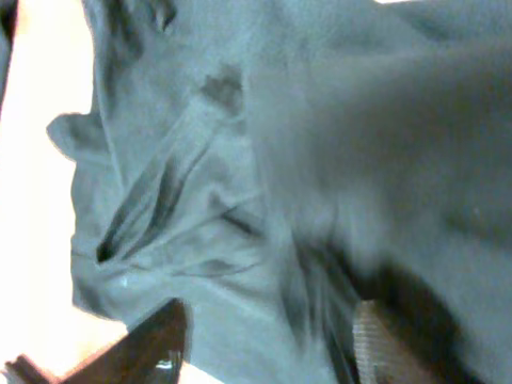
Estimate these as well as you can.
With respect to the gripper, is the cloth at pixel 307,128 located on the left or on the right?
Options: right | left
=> right
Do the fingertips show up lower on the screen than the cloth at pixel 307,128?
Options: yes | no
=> yes
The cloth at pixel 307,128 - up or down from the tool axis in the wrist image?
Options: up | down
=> up
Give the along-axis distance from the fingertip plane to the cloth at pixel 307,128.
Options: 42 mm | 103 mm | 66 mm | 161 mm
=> 103 mm
